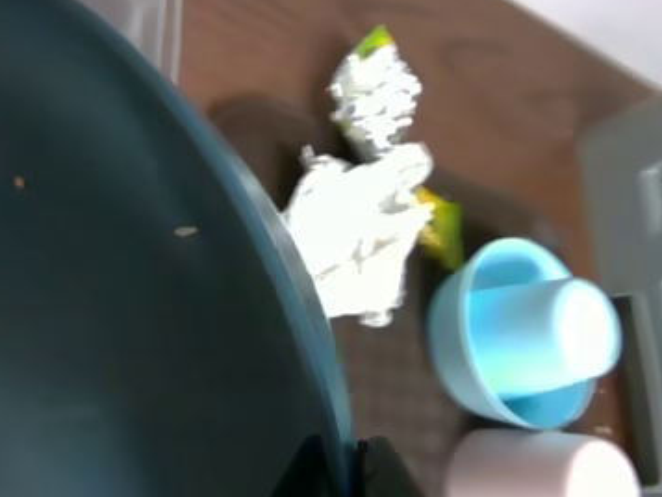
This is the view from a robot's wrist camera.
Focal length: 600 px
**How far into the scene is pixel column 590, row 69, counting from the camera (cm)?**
approximately 62.4 centimetres

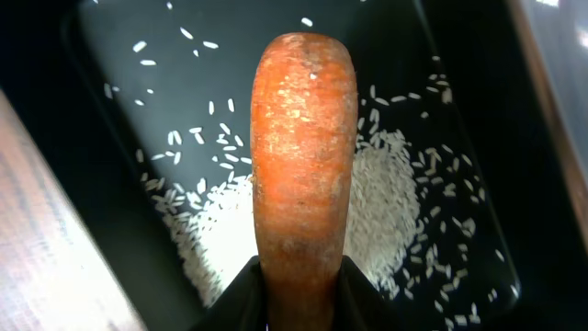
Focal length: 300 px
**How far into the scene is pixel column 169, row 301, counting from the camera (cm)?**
approximately 14.3 centimetres

